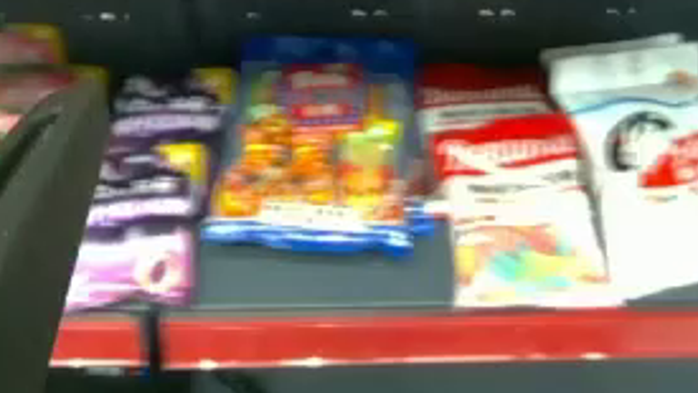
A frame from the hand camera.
The z-distance from the camera to pixel column 417, row 376 is 100 centimeters.
Pixel column 417, row 376 lies at a distance from pixel column 503, row 204 of about 41 centimeters.
In this image, the depth of pixel column 595, row 201 is roughly 67 centimeters.
The estimated depth of pixel column 552, row 107 from the camera is 72 centimeters.
Measured in 3D, the distance from pixel column 178, row 54 to pixel column 595, row 201 is 41 centimeters.
Pixel column 201, row 102 is at a depth of 74 centimeters.
The range from the camera to pixel column 178, row 54 is 80 centimeters.
